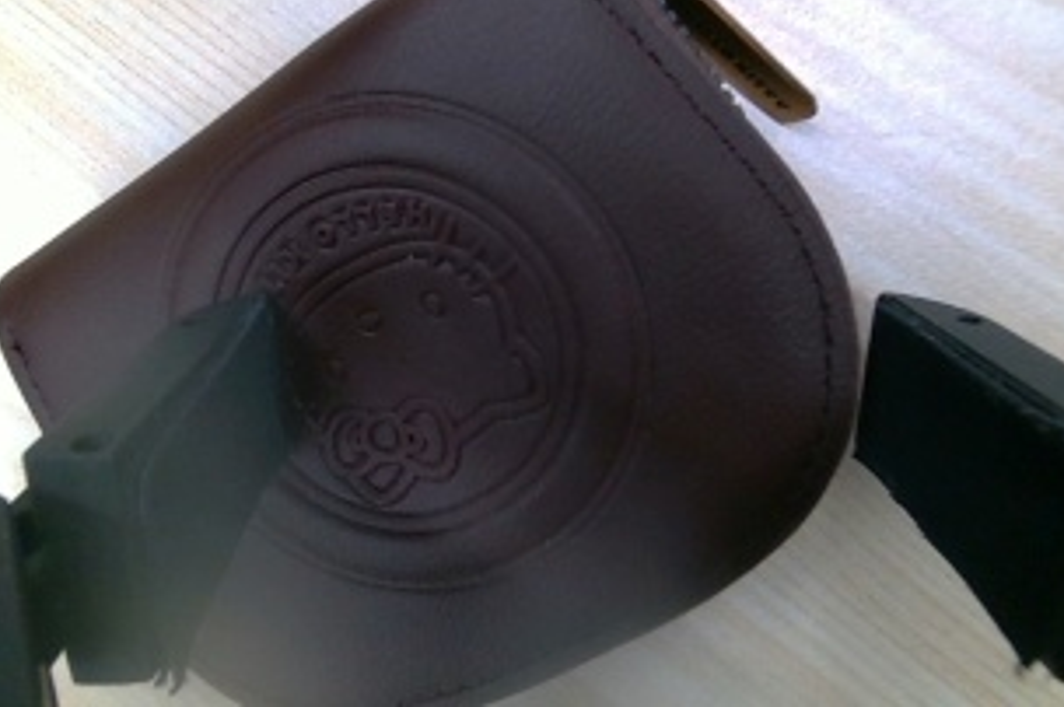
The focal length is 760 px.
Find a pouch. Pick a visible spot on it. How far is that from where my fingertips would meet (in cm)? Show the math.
Where the fingertips would meet: at (562, 330), depth ≈ 11.2 cm
Pouch: at (463, 323), depth ≈ 9.4 cm
Ahead = object depth − fingertip depth = 9.4 − 11.2 = -1.8 cm
Right of the fingertips ≈ -1.4 cm
Down from the fingertips ≈ -0.2 cm
Straight-line distance = √(ahead² + right² + down²) = √((-1.8)² + (-1.4)² + (-0.2)²) = 2.3 cm
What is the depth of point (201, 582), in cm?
7.2
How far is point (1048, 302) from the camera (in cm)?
10.6
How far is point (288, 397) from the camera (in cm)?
10.0
